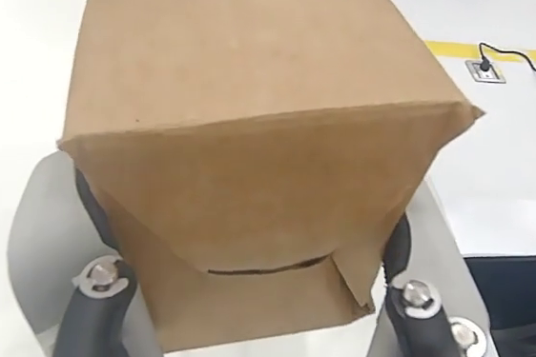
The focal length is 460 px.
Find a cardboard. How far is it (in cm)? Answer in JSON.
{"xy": [259, 113], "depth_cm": 8.0}
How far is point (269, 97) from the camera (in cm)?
8.3
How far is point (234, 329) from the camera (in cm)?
12.7
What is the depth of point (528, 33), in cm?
186.2
